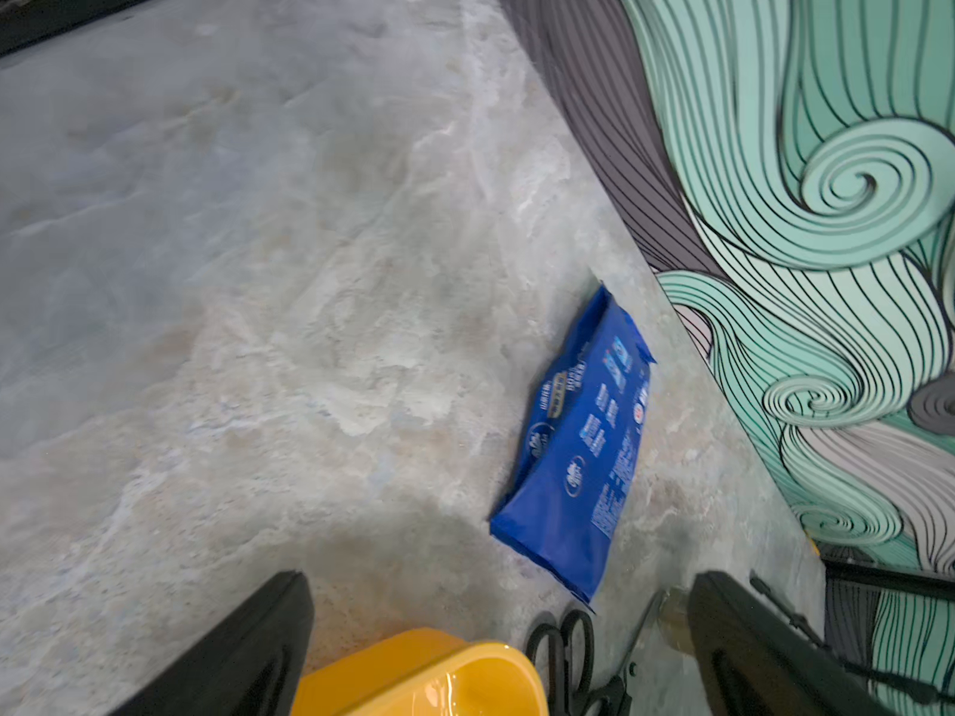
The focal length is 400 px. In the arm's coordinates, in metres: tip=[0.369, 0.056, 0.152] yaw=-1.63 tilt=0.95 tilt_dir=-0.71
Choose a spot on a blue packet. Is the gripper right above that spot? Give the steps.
Blue packet: at (586, 446)
Going straight down, the gripper lands at: (313, 525)
Error right in the picture ≈ 0.179 m
Error up in the picture ≈ 0.041 m
Picture right, in the arm's axes = (cos(yaw), sin(yaw)) = (cos(-1.63), sin(-1.63)) = (-0.059, -0.998)
Picture up, in the arm's axes = (-sin(yaw), cos(yaw)) = (0.998, -0.059)
Move = error right × picture right + error up × picture up = 0.179 × (-0.059, -0.998) + 0.041 × (0.998, -0.059) = (0.030, -0.181) m
Goal = tip + move = (0.369, 0.056) + (0.030, -0.181) = (0.399, -0.125) m
Distance to move = √(0.030² + (-0.181)²) = 0.183 m
Lined up (within 0.02 m)? 0.183 ≥ 0.02, so no
